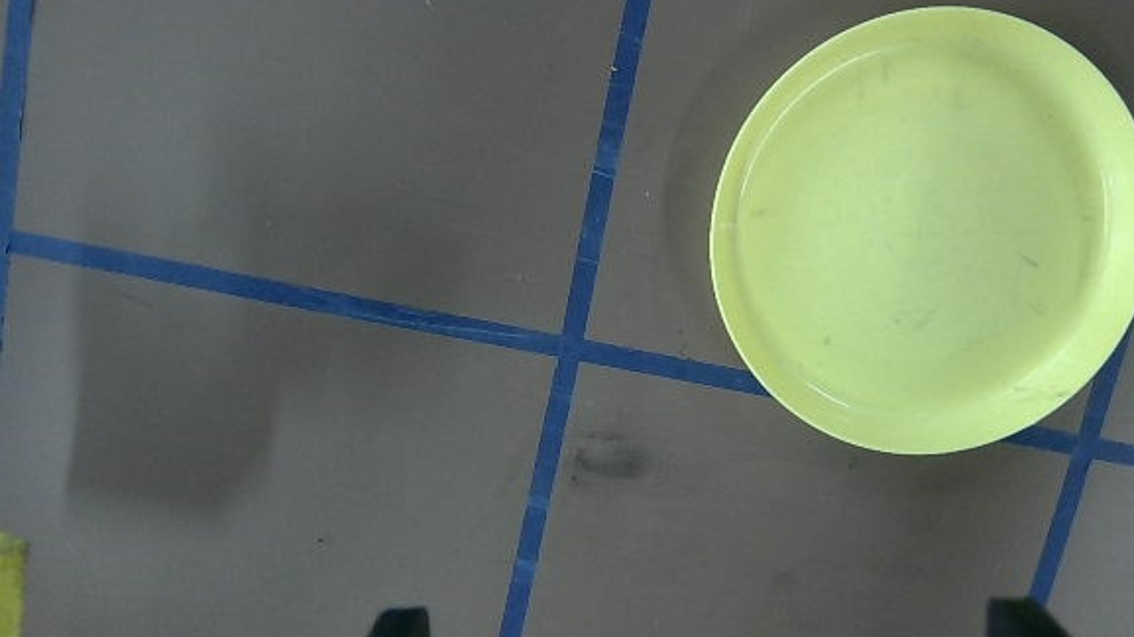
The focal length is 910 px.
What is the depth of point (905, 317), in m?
0.394
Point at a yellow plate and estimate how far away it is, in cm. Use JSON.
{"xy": [936, 227], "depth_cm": 38.8}
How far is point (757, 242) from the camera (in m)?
0.386
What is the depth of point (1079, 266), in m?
0.390
